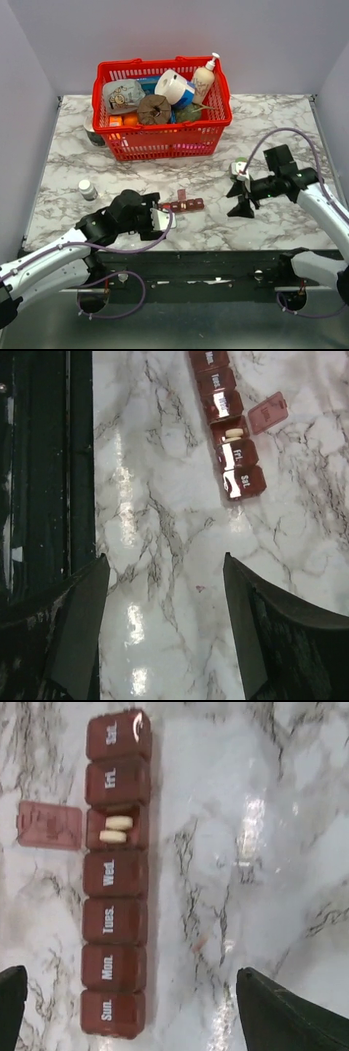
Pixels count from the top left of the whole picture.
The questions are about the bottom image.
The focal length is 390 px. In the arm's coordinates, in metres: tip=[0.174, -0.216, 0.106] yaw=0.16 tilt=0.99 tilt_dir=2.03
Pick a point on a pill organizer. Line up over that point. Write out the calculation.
Pill organizer: at (116, 876)
Where the gripper would land: (201, 967)
Offset right in the picture ≈ -0.045 m
Offset up in the picture ≈ 0.055 m
Picture right, in the arm's axes = (cos(yaw), sin(yaw)) = (cos(0.16), sin(0.16)) = (0.987, 0.159)
Picture up, in the arm's axes = (-sin(yaw), cos(yaw)) = (-0.159, 0.987)
Move = offset right · picture right + offset up · picture up = -0.045 · (0.987, 0.159) + 0.055 · (-0.159, 0.987) = (-0.053, 0.047) m
New position = tip + move = (0.174, -0.216) + (-0.053, 0.047) = (0.121, -0.169) m
Length of the move = √((-0.053)² + 0.047²) = 0.071 m
Already lined up (within 0.02 m)? 0.071 ≥ 0.02, so no
